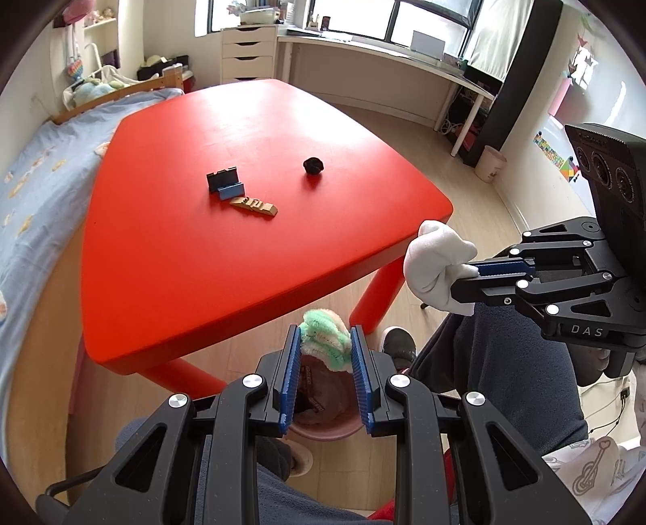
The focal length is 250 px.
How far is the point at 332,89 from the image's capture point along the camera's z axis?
1652mm

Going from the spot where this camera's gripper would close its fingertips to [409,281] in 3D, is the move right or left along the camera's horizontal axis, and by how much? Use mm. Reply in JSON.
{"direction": "right", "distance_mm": 55}

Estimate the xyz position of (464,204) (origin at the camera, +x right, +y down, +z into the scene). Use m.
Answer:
(0.792, -0.397, 1.223)

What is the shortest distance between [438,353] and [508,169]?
1698mm

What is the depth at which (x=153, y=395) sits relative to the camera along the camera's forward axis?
1.682 ft

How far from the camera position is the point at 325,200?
0.977 feet

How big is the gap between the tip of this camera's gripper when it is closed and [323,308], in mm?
621

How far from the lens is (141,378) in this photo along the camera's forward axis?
1.730ft

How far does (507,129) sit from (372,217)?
180.5 cm

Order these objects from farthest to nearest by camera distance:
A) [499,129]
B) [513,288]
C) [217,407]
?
[499,129]
[513,288]
[217,407]

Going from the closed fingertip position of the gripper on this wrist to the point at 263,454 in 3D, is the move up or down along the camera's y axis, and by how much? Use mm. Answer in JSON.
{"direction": "down", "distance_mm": 157}

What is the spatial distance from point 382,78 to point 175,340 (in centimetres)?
219.4

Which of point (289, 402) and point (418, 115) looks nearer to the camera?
point (289, 402)

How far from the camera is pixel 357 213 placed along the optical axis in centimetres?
29.2

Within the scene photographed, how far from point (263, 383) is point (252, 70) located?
165.3cm

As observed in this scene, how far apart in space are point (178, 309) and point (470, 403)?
0.22m

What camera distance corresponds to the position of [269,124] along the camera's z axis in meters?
0.41

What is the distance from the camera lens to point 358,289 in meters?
0.80

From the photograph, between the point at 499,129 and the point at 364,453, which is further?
the point at 499,129

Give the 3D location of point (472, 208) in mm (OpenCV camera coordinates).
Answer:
(848, -377, 1218)

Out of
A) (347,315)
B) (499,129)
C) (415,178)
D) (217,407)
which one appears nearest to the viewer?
(217,407)

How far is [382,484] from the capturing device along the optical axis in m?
0.47

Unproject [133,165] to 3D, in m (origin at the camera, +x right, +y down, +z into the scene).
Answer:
(-0.332, -0.186, 0.301)

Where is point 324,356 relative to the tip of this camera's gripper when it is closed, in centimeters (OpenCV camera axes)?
(-0.1, 0.4, -1.7)

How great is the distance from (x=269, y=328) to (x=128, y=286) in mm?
512

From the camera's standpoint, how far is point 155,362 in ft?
0.63

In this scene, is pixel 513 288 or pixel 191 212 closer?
pixel 513 288
